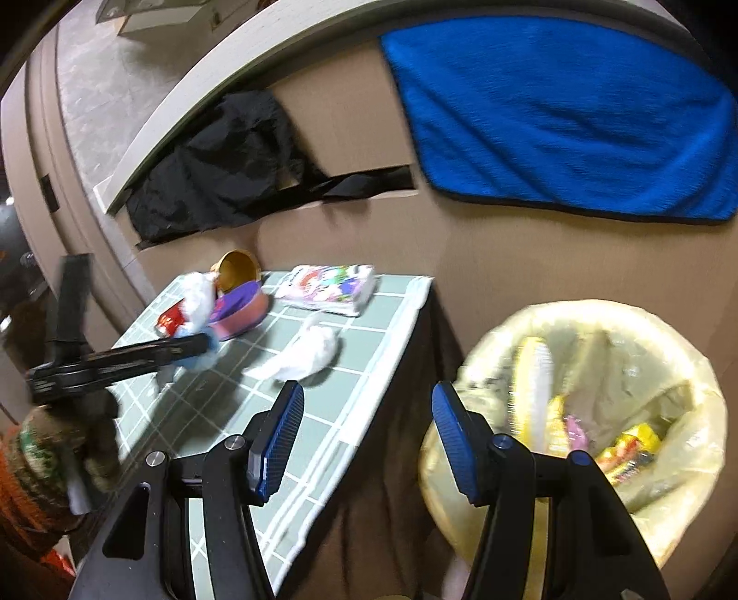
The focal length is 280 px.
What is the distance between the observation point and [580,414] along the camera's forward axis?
23.5 centimetres

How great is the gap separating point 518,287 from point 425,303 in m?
0.102

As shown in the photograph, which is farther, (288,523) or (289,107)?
(289,107)

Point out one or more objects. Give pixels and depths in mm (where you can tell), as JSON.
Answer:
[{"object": "yellow-lined bin", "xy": [646, 369]}, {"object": "crumpled tissue", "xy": [305, 353], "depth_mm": 228}]

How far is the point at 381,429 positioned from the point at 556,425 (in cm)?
19.1

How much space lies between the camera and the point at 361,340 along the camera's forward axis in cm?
25.9

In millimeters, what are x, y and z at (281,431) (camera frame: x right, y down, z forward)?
(-29, 39, 86)

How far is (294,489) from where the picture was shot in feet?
0.532

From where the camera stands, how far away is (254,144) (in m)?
0.262

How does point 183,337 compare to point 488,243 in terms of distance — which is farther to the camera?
point 488,243

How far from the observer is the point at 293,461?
0.592 feet

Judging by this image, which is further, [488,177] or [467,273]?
[467,273]

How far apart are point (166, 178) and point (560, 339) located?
60.0 cm

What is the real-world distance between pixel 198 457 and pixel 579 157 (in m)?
0.287

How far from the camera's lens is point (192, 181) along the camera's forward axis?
32.8 cm

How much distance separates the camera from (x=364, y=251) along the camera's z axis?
326mm

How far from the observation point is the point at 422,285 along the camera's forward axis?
0.293m

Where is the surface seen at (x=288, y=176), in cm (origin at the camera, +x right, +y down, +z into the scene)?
(-9.2, -15.9, 29.4)
